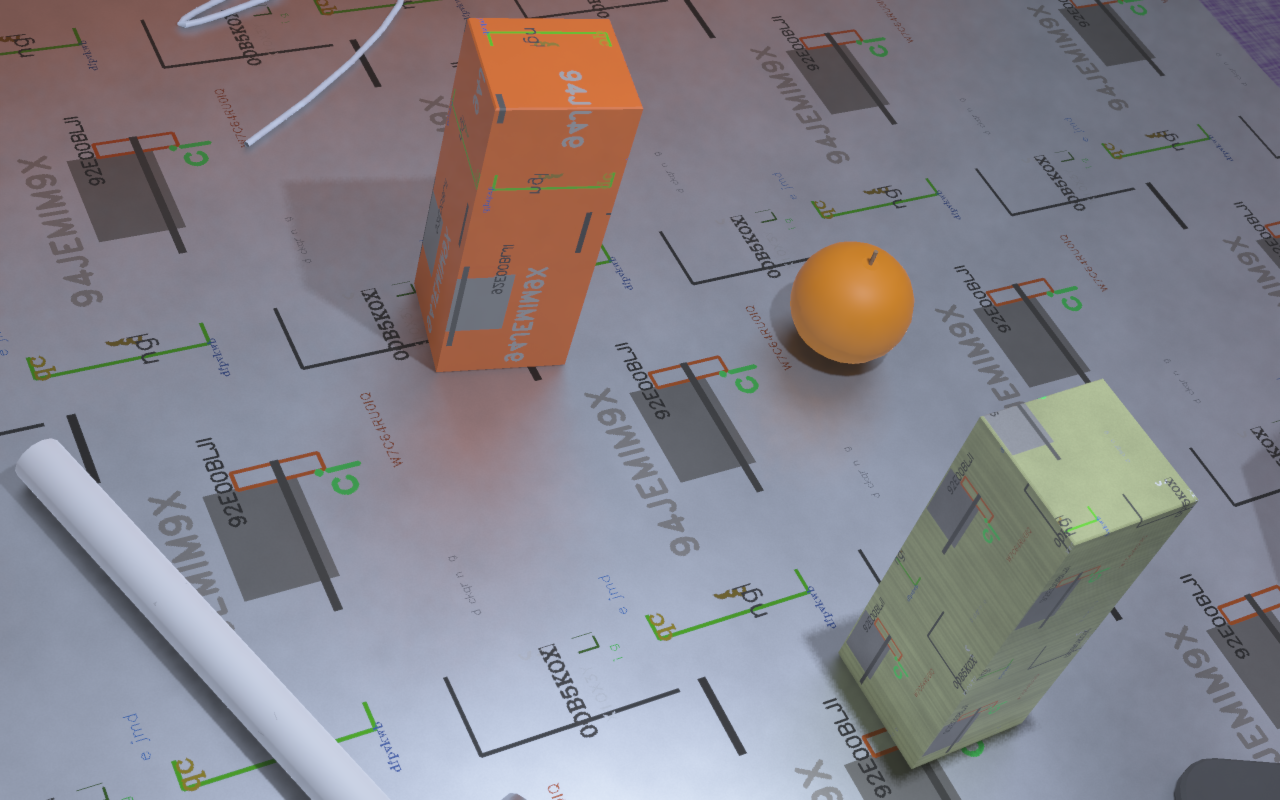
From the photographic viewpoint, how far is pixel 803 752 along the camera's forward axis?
879mm

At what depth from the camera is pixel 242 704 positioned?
804mm

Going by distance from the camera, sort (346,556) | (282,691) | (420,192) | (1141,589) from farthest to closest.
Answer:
1. (420,192)
2. (1141,589)
3. (346,556)
4. (282,691)

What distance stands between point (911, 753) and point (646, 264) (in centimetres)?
34.1

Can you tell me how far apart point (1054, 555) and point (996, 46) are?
24.83 inches

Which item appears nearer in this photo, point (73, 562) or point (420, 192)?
point (73, 562)

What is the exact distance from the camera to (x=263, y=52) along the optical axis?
110.7 cm

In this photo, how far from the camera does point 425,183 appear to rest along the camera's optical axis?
106.7cm

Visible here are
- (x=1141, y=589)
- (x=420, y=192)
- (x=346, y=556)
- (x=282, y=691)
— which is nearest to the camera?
(x=282, y=691)

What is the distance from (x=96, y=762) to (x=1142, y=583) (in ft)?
1.850

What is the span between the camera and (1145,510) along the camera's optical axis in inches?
29.90

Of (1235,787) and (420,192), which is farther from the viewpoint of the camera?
(420,192)

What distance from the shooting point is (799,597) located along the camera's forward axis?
938mm

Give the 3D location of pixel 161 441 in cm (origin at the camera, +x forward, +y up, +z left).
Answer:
(90.8, -2.1, 24.3)

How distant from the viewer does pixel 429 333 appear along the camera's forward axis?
98.6 cm

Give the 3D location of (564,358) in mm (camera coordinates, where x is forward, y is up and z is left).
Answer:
(997, 23, 42)

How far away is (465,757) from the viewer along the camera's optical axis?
835mm

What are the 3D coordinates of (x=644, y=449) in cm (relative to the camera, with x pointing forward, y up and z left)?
(97.7, -2.7, -0.2)

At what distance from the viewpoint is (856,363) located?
103.8 centimetres

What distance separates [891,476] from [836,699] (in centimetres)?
15.5

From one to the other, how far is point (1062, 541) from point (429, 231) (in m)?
0.397

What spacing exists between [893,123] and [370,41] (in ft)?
1.154
